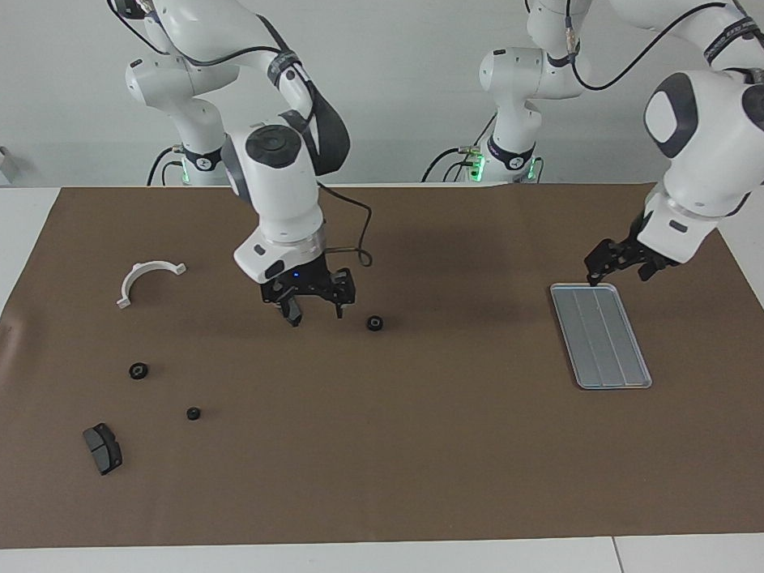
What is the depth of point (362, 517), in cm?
79.6
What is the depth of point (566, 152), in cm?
201.6
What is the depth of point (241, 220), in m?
1.171
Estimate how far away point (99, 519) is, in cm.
78.8
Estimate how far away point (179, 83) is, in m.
1.093
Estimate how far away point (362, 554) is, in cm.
76.9
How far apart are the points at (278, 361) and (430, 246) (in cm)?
43.1
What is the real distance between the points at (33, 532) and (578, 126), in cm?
201.3
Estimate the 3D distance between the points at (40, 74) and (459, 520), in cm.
180.9
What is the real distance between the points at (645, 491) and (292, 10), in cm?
152.0
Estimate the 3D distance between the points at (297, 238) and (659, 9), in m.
0.597
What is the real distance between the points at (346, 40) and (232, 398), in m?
1.213
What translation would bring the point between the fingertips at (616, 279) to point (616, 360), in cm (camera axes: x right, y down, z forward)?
7.8, 15.7, 15.8
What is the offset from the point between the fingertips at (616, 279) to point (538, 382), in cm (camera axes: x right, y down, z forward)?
-8.2, 19.5, 13.2
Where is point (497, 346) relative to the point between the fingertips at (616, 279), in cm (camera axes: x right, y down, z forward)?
-14.9, 13.3, 17.5
